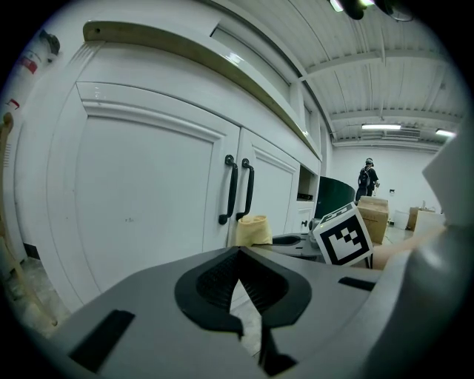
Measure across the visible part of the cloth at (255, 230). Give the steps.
Real span ≈ 6.4 cm
Edge pixels: (236, 230), (270, 230)
Span in pixels = 270 - 236 = 34 px
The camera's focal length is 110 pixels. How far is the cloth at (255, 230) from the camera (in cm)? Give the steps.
Depth = focal length × real span / span in pixels = 110 × 6.4 / 34 = 20.7 cm
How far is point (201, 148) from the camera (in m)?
0.164
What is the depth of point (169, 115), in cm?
12.5
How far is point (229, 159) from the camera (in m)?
0.191
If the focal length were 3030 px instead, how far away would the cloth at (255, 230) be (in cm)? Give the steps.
Depth = focal length × real span / span in pixels = 3030 × 6.4 / 34 = 570.4 cm
